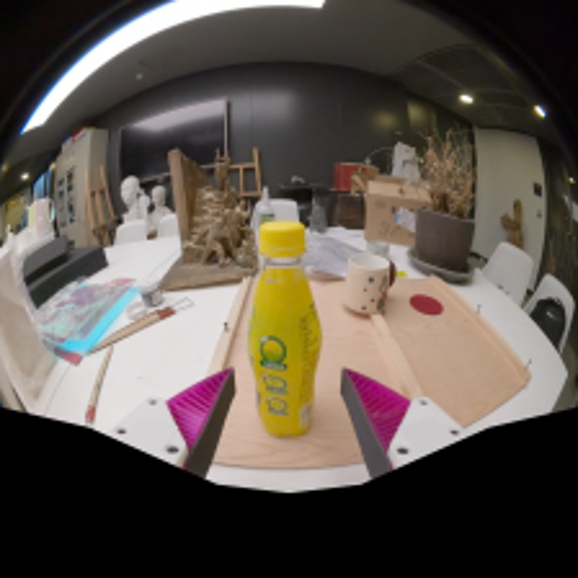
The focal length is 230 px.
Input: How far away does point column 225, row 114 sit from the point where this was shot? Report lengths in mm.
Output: Looks like 1859 millimetres.
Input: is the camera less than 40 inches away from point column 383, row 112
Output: No
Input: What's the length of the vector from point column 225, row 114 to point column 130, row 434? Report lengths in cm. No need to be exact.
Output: Approximately 275 centimetres.
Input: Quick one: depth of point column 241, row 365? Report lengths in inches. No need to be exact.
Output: It's about 13 inches away.
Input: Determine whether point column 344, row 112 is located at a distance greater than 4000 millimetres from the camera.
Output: No
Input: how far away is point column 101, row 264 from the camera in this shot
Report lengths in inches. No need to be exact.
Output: Point column 101, row 264 sits about 29 inches away.
